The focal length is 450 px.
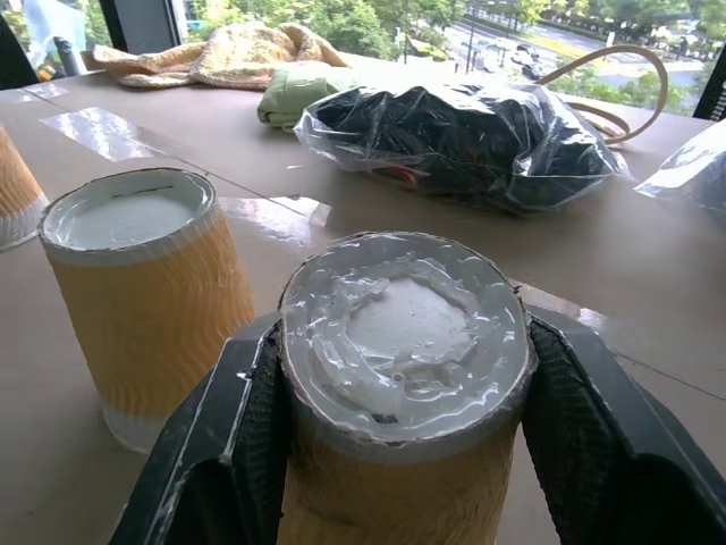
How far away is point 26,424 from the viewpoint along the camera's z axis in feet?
0.597

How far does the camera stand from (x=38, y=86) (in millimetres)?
561

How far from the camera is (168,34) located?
1212 mm

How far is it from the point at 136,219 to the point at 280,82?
31.8cm

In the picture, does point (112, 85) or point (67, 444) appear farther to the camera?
point (112, 85)

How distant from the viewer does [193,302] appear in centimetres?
14.6

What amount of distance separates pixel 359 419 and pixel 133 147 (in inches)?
16.37

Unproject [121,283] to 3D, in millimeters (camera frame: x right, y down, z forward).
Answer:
(-72, 3, 135)

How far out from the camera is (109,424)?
17.5cm

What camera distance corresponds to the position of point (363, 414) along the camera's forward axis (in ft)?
0.239

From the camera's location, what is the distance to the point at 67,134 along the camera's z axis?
0.432m

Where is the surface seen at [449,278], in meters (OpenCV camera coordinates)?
(0.020, 0.001, 0.098)

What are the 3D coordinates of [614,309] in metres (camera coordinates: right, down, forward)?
(0.134, 0.018, 0.231)

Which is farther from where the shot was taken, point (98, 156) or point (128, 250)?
point (98, 156)

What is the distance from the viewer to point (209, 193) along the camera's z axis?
154mm

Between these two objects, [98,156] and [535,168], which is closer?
[535,168]

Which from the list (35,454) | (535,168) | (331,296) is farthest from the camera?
(535,168)

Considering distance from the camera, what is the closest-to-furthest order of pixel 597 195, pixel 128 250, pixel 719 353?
pixel 128 250
pixel 719 353
pixel 597 195

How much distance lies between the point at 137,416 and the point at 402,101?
0.241 metres

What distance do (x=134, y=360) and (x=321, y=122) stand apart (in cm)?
22.8

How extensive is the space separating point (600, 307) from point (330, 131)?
0.204 meters

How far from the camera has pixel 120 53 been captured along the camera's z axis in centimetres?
57.8

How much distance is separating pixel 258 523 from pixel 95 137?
46.0 centimetres
